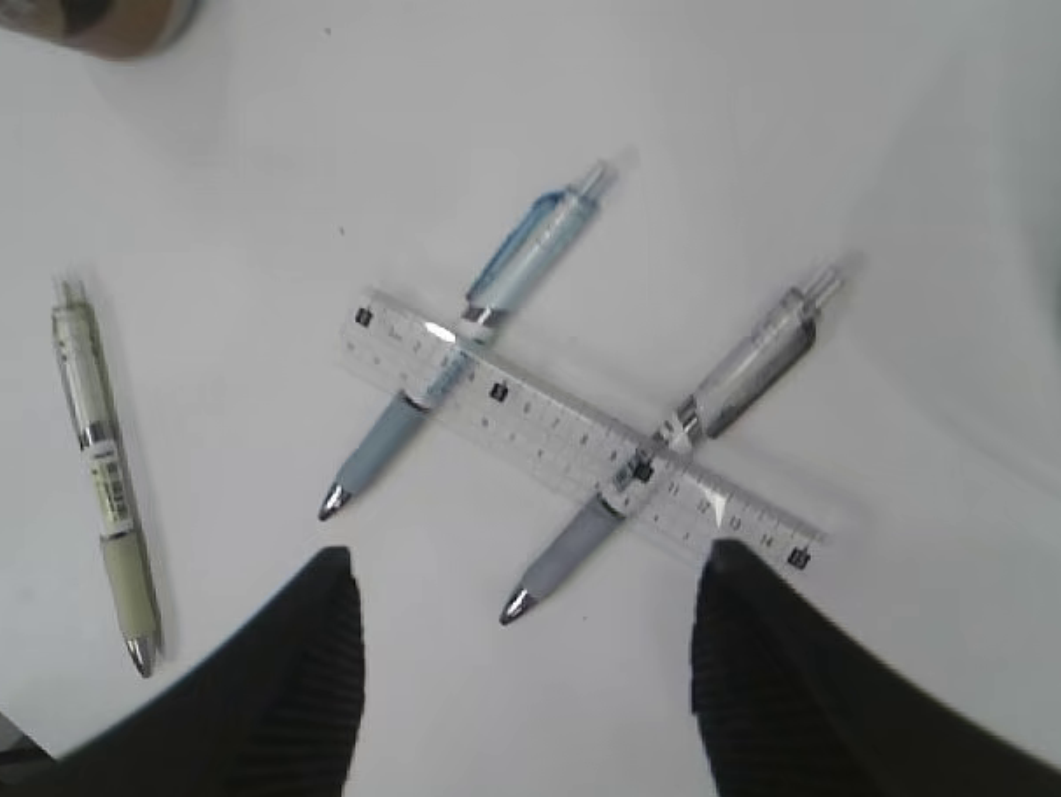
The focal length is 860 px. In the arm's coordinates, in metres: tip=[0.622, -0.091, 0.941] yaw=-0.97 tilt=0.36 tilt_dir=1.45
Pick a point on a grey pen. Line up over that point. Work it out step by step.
Grey pen: at (781, 337)
Spot straight below the gripper: (645, 382)
Error right in the image ~ 0.039 m
Error up in the image ~ 0.016 m
Image right, in the arm's axes = (cos(yaw), sin(yaw)) = (cos(-0.97), sin(-0.97)) = (0.565, -0.825)
Image up, in the arm's axes = (-sin(yaw), cos(yaw)) = (0.825, 0.565)
Move = error right * image right + error up * image up = 0.039 * (0.565, -0.825) + 0.016 * (0.825, 0.565) = (0.035, -0.023) m
Target = tip + move = (0.622, -0.091) + (0.035, -0.023) = (0.657, -0.114) m
Distance to move = sqrt(0.035**2 + (-0.023)**2) = 0.042 m
Lined up to begin with (within 0.02 m)? 0.042 >= 0.02, so no
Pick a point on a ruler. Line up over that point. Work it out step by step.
Ruler: at (520, 419)
Spot straight below the gripper: (645, 382)
Error right in the image ~ -0.037 m
Error up in the image ~ -0.011 m
Image right, in the arm's axes = (cos(yaw), sin(yaw)) = (cos(-0.97), sin(-0.97)) = (0.565, -0.825)
Image up, in the arm's axes = (-sin(yaw), cos(yaw)) = (0.825, 0.565)
Move = error right * image right + error up * image up = -0.037 * (0.565, -0.825) + (-0.011) * (0.825, 0.565) = (-0.030, 0.024) m
Target = tip + move = (0.622, -0.091) + (-0.030, 0.024) = (0.592, -0.067) m
Distance to move = sqrt((-0.030)**2 + 0.024**2) = 0.038 m
Lined up to begin with (within 0.02 m)? 0.038 >= 0.02, so no
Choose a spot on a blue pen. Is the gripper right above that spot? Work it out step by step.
Blue pen: at (559, 214)
Spot straight below the gripper: (645, 382)
Error right in the image ~ -0.026 m
Error up in the image ~ 0.051 m
Image right, in the arm's axes = (cos(yaw), sin(yaw)) = (cos(-0.97), sin(-0.97)) = (0.565, -0.825)
Image up, in the arm's axes = (-sin(yaw), cos(yaw)) = (0.825, 0.565)
Move = error right * image right + error up * image up = -0.026 * (0.565, -0.825) + 0.051 * (0.825, 0.565) = (0.027, 0.050) m
Target = tip + move = (0.622, -0.091) + (0.027, 0.050) = (0.649, -0.041) m
Distance to move = sqrt(0.027**2 + 0.050**2) = 0.057 m
Lined up (within 0.02 m)? 0.057 >= 0.02, so no
